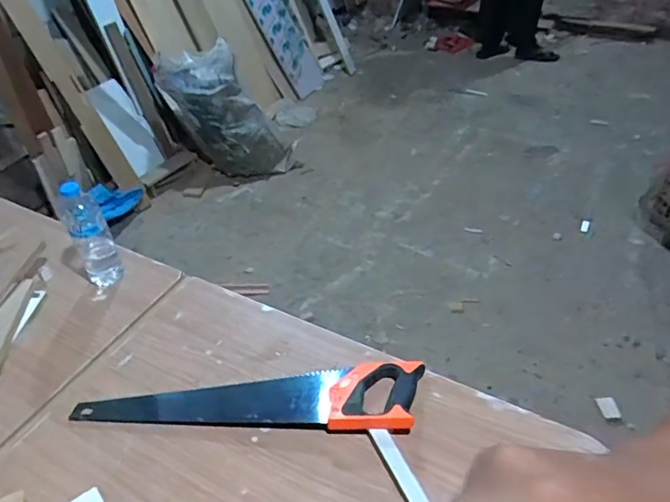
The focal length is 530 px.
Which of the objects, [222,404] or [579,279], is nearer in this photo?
[222,404]

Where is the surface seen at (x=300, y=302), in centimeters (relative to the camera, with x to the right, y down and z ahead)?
(-13.4, 19.7, 205.1)

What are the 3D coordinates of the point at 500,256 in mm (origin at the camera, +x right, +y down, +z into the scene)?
(680, 21, 2217)

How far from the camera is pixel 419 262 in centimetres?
217.5

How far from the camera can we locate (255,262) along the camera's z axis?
2.22m

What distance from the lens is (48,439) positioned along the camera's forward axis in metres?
0.78

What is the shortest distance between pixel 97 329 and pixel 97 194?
1554 mm

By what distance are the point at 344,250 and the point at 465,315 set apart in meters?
0.57

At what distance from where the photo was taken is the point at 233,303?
3.149 feet

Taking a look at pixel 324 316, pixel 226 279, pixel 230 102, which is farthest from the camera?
pixel 230 102

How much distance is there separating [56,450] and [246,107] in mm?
2050

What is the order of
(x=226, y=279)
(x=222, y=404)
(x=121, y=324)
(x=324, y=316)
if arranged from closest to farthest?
(x=222, y=404)
(x=121, y=324)
(x=324, y=316)
(x=226, y=279)

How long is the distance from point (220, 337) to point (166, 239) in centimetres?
156.6

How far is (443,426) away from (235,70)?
2152 mm

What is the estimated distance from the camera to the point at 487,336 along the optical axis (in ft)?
6.11

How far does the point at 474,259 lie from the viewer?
7.230ft

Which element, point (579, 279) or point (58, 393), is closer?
point (58, 393)

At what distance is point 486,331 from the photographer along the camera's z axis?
187.4 centimetres

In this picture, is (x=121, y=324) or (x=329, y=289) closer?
(x=121, y=324)

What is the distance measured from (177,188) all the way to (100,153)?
15.31 inches

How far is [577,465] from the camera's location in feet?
0.81

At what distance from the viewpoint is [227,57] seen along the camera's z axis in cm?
246.2

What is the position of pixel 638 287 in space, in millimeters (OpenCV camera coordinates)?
(1124, 135, 2008)
